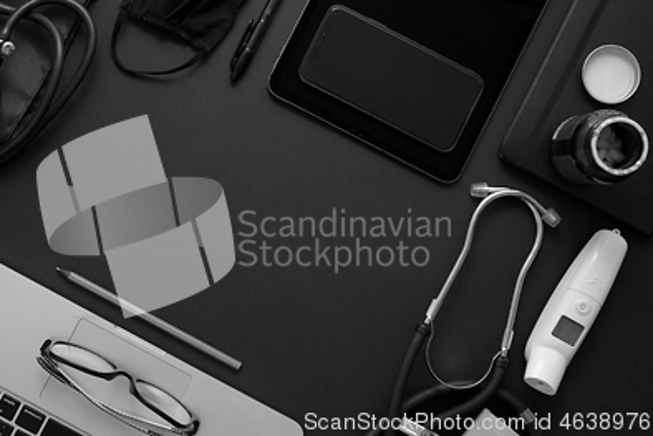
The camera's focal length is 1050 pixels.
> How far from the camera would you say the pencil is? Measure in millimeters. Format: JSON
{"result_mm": 882}
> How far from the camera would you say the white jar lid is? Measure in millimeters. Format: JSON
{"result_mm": 881}
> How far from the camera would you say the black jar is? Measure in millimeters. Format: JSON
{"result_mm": 847}
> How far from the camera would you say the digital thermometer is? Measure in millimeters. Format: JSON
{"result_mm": 867}
